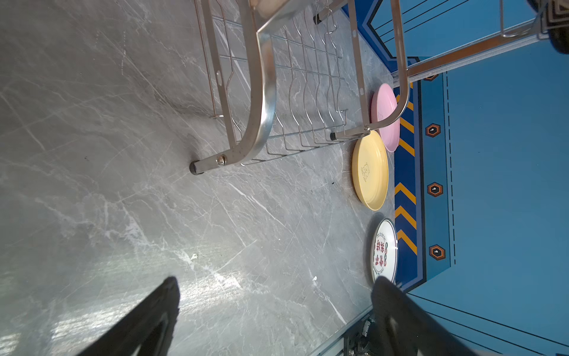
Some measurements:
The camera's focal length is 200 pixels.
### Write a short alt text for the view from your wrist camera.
A metal wire rack stands on a scratched grey surface, with a few colourful dishes by a blue patterned wall.

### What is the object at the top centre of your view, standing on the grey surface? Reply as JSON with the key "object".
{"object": "wire rack"}

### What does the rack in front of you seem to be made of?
It seems to be made of shiny metal, with a tubular frame and thin wires.

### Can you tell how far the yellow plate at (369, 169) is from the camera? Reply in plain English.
Looks like 22.1 inches.

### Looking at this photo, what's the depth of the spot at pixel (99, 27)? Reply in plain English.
Maybe 7.2 inches.

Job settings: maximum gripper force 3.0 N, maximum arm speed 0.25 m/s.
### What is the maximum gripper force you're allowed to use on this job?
The maximum gripper force is 3.0 N.

